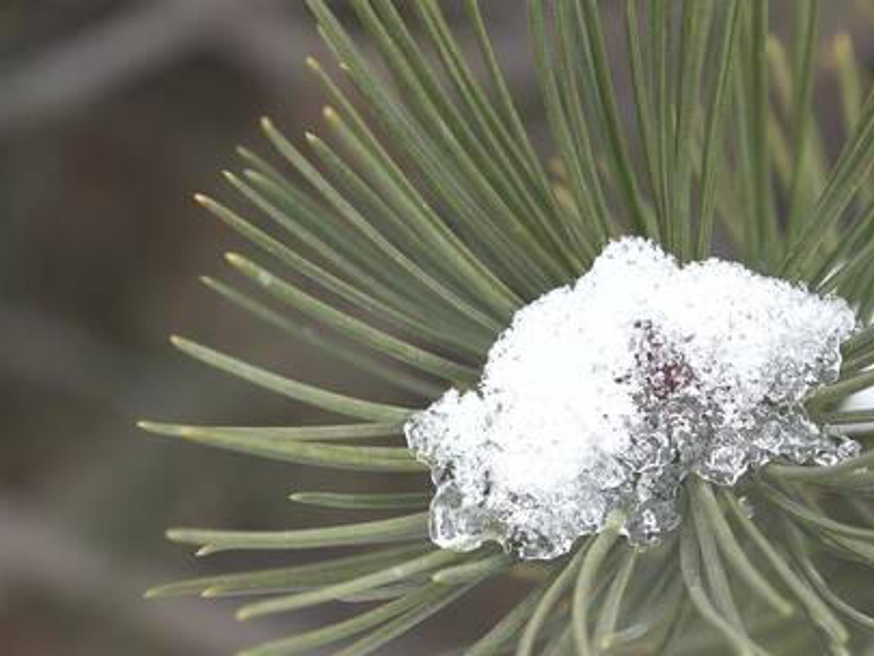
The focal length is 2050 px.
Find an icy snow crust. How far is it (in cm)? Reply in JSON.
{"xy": [631, 402], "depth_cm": 19.5}
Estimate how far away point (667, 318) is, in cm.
19.8
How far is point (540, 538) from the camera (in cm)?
19.3
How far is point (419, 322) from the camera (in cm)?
20.4
